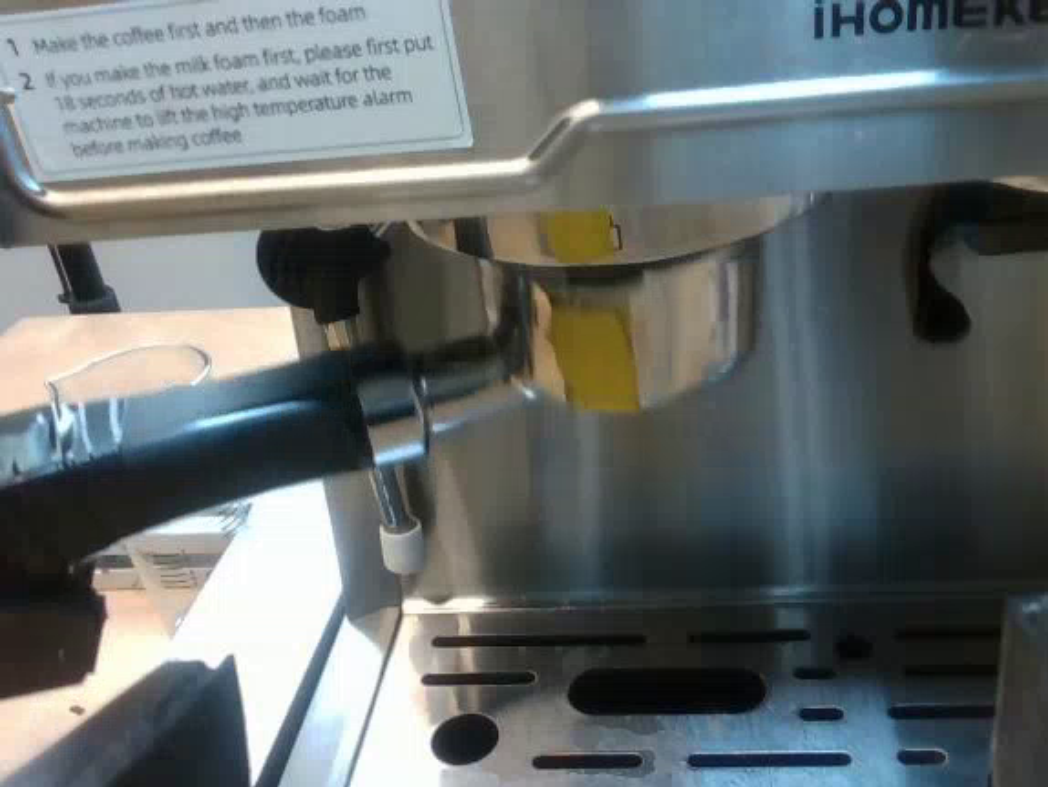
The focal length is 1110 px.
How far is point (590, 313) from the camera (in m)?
0.227
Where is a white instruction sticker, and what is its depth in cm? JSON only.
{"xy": [236, 84], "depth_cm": 16.7}
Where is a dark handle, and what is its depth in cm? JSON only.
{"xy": [220, 439], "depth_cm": 22.4}
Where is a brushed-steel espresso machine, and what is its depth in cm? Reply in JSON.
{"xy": [804, 439], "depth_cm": 32.3}
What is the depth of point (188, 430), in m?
0.222
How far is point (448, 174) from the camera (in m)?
0.172
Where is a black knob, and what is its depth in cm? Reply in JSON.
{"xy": [320, 265], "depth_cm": 28.7}
